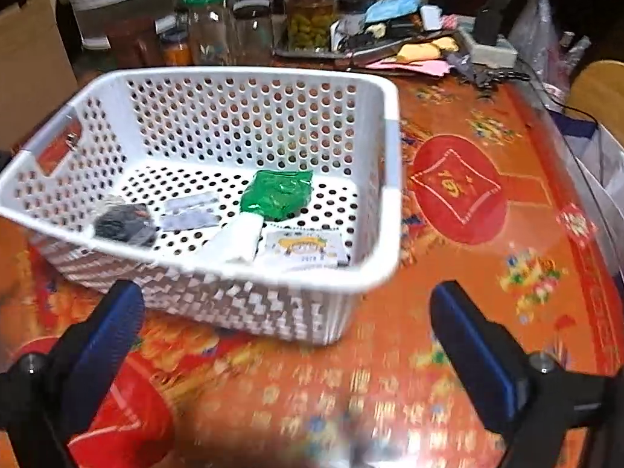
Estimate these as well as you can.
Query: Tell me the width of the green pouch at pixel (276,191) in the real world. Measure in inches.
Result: approximately 2.6in
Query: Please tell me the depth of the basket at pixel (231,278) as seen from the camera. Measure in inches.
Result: approximately 6.9in
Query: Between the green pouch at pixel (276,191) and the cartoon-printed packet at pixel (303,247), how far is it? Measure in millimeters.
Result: approximately 79mm
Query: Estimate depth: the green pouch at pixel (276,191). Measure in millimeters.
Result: approximately 357mm
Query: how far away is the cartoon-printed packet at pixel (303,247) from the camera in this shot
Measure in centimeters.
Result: approximately 29.5cm
